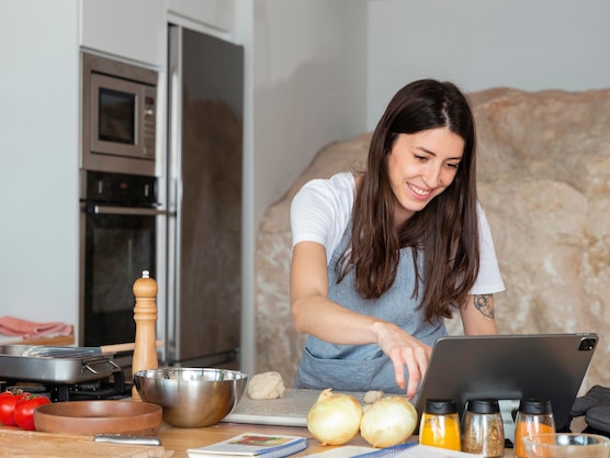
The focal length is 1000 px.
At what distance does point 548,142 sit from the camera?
418cm

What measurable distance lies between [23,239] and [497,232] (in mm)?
1820

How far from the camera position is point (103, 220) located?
346cm

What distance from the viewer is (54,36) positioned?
331 cm

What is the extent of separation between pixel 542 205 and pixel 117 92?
5.53 feet

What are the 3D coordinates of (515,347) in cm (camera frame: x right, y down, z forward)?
(31, 18, 149)

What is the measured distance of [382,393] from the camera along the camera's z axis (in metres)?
1.84

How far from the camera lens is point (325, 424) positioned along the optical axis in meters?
1.48

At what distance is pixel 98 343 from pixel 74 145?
69 cm

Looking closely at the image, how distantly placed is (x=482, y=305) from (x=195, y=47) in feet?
6.61

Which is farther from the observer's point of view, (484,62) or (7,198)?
(484,62)

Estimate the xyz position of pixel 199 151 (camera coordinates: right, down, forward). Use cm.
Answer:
(-41, -31, 391)

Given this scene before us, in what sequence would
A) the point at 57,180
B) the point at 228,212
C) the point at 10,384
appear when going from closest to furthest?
the point at 10,384 → the point at 57,180 → the point at 228,212

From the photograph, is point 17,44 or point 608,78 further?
point 608,78

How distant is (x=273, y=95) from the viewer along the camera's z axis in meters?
4.33

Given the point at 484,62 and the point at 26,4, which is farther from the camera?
the point at 484,62

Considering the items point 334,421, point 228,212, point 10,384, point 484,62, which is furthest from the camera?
point 484,62

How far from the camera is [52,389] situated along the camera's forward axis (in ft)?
5.79

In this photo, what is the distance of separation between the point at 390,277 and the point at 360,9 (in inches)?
124

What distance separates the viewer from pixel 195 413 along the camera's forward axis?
160 centimetres

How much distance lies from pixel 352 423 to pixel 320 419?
0.05m

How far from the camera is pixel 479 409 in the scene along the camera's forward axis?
4.64 ft

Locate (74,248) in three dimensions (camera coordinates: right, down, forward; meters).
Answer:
(-0.77, 0.07, 3.31)
